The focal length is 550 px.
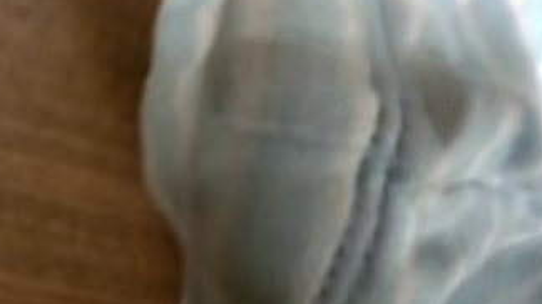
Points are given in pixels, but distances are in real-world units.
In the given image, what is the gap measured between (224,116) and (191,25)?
15 mm

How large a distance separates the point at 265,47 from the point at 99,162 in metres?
0.032

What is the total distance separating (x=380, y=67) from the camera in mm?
92

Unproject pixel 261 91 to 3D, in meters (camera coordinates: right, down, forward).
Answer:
(-0.002, -0.010, 0.088)

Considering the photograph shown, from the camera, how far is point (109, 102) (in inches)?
3.34

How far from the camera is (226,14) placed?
0.274ft

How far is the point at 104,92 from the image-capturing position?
84 mm

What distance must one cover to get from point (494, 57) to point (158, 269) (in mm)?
70

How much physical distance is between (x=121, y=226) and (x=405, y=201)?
51 millimetres

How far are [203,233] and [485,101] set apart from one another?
0.180 feet

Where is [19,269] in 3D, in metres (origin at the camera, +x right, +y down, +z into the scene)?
(-0.043, 0.020, 0.089)

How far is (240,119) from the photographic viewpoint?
0.290 ft

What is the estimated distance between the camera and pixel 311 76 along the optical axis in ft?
0.292

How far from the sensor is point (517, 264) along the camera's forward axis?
11.5cm

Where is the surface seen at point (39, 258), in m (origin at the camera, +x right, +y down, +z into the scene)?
(-0.040, 0.018, 0.089)

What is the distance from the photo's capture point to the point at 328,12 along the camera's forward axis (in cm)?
8.7

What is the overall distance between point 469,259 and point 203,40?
0.224 feet

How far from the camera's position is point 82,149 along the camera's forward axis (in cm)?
8.6
